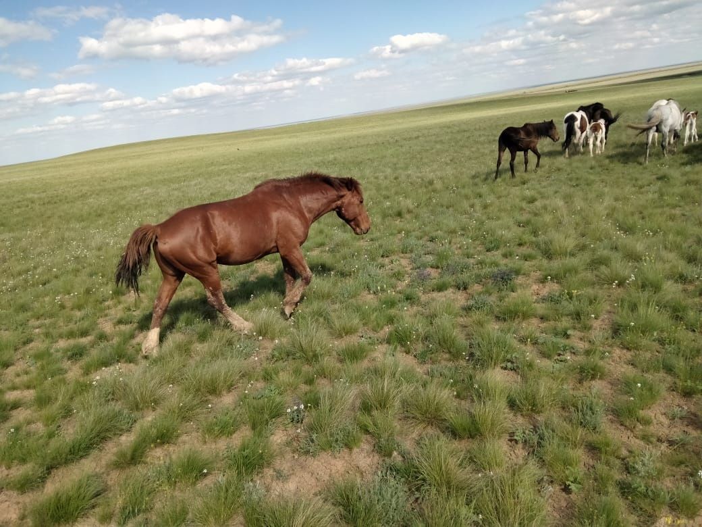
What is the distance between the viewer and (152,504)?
10.4 feet

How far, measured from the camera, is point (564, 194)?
1185 cm

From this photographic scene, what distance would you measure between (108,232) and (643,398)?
15.9m

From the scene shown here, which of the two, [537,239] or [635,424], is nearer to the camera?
[635,424]

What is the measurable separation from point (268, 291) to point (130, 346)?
2.52 metres

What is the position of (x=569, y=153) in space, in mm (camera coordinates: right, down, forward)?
(10386, -5249, 18453)

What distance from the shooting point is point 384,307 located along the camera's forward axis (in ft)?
21.2

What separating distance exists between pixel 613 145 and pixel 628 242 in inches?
551

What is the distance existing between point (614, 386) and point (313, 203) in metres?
5.02

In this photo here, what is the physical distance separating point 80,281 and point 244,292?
4.43 m

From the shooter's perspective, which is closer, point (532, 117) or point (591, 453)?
point (591, 453)

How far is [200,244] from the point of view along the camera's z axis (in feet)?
18.6

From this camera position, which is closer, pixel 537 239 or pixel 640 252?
pixel 640 252

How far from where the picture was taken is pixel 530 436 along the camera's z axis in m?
3.57

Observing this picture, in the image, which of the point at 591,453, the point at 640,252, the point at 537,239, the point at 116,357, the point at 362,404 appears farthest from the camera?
the point at 537,239

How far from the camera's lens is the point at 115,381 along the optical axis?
15.9 feet

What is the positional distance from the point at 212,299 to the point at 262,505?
361 cm

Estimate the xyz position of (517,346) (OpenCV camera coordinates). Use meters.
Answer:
(2.12, 1.06, 4.95)

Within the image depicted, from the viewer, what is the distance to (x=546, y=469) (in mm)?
3223

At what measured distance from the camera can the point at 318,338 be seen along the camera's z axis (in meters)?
5.39

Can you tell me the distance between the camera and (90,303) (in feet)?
26.2

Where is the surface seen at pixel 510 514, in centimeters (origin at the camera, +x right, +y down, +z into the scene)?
(113, 177, 274)

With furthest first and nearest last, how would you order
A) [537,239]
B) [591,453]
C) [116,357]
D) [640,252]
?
[537,239] → [640,252] → [116,357] → [591,453]
